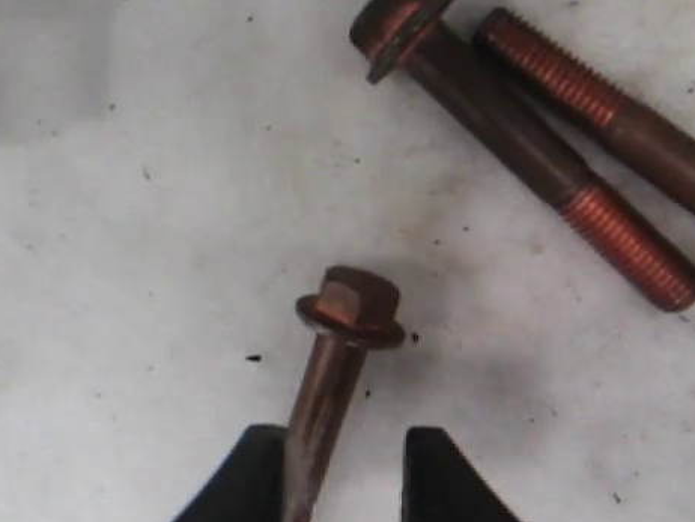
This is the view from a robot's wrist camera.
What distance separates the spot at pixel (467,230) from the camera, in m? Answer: 0.13
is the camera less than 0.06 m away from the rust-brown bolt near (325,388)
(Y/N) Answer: N.
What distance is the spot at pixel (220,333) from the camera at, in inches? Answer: 6
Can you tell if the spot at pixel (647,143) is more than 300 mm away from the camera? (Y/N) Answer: N.
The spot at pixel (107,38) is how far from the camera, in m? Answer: 0.14
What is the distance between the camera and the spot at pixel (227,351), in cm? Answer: 14
